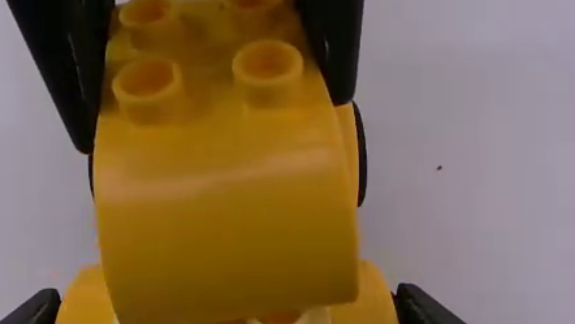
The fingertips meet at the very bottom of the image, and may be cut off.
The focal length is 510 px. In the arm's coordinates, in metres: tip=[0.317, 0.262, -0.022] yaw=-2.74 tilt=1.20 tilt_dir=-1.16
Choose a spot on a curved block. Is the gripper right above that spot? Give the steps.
Curved block: pixel (225, 228)
Spot straight below the gripper: (230, 316)
Error right in the picture ≈ 0.000 m
Error up in the picture ≈ -0.004 m
Picture right, in the arm's axes = (cos(yaw), sin(yaw)) = (cos(-2.74), sin(-2.74)) = (-0.920, -0.391)
Picture up, in the arm's axes = (-sin(yaw), cos(yaw)) = (0.391, -0.920)
Move = error right * picture right + error up * picture up = 0.000 * (-0.920, -0.391) + (-0.004) * (0.391, -0.920) = (-0.002, 0.004) m
New position = tip + move = (0.317, 0.262) + (-0.002, 0.004) = (0.315, 0.266) m
Distance to move = sqrt((-0.002)^2 + 0.004^2) = 0.004 m
Lined up (within 0.02 m)? 0.004 < 0.02, so yes
